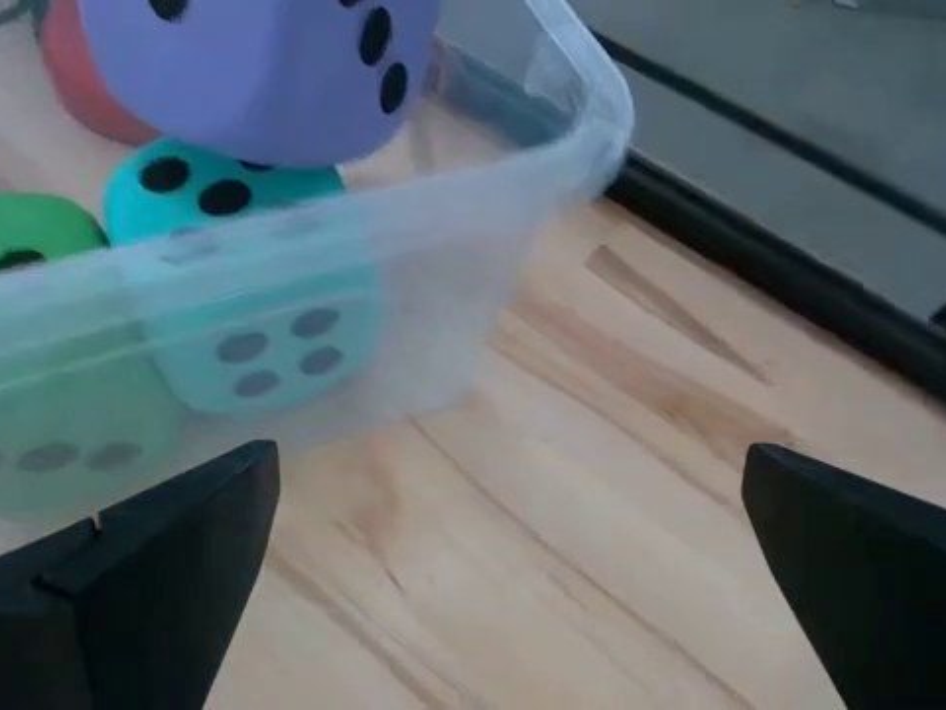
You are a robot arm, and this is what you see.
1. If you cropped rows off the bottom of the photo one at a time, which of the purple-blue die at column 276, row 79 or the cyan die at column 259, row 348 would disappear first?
The cyan die.
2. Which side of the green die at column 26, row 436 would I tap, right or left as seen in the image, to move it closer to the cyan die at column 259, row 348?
Left.
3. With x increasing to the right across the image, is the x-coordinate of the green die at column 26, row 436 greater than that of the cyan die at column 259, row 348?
No.
